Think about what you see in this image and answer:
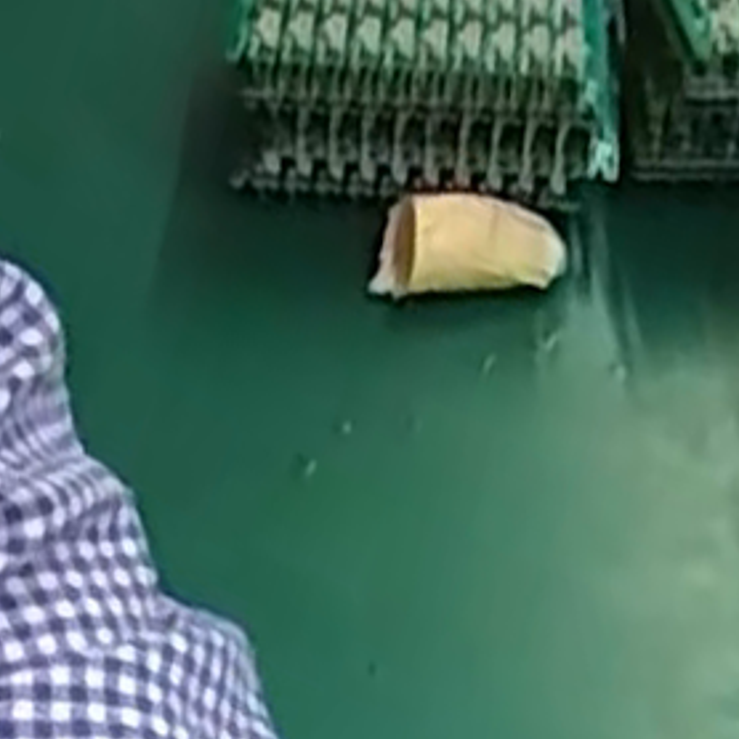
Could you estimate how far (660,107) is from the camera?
1.435 feet

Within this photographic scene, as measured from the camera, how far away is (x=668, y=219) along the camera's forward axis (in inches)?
17.16

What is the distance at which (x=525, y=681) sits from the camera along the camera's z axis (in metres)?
0.358

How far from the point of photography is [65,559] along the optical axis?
0.956ft

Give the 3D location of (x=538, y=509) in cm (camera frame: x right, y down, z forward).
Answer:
(3.6, 2.9, 38.5)

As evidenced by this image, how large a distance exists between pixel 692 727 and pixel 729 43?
0.158m

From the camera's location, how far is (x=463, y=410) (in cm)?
40.4

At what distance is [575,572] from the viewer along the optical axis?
0.373 metres

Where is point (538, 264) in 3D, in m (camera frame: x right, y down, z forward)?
(0.038, -0.024, 0.418)

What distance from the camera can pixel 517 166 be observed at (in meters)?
0.430

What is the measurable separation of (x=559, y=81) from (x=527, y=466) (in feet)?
0.286

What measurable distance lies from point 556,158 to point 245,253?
77 millimetres

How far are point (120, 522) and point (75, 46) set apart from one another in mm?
264

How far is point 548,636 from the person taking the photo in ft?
1.196

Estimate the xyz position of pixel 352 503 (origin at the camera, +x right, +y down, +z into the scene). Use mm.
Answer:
(-4, 29, 398)

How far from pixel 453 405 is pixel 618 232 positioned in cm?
6.3

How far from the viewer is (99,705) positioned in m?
0.272
